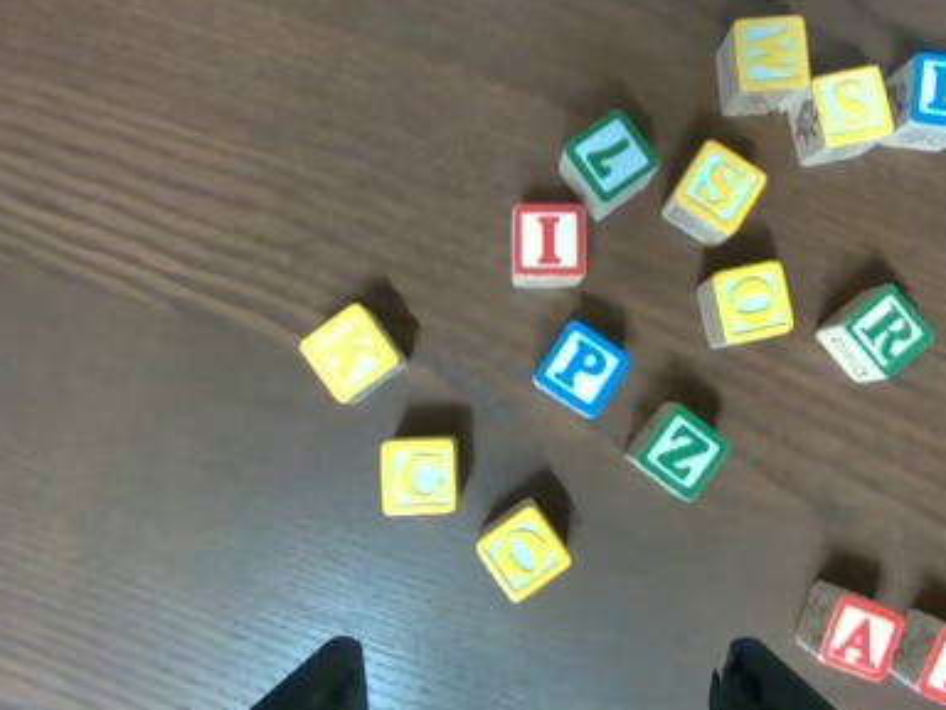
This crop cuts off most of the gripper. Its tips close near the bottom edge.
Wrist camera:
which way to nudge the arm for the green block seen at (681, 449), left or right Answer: Right for the green block seen at (681, 449).
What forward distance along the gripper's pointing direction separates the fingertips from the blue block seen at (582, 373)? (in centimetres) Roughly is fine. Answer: Something like 23 cm.
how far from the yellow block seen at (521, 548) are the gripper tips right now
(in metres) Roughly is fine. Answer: 0.23 m from the fingertips.
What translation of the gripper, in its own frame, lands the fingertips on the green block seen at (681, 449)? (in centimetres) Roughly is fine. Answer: It's 6 cm right, 9 cm down and 22 cm forward.
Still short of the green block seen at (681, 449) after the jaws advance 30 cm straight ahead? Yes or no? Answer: no
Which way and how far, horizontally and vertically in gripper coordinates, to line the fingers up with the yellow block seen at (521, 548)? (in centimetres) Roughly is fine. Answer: Shift 1 cm left and 13 cm down.
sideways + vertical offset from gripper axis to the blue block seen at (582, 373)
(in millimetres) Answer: The sideways and vertical offset from the gripper's axis to the blue block seen at (582, 373) is 19 mm right and 61 mm down.
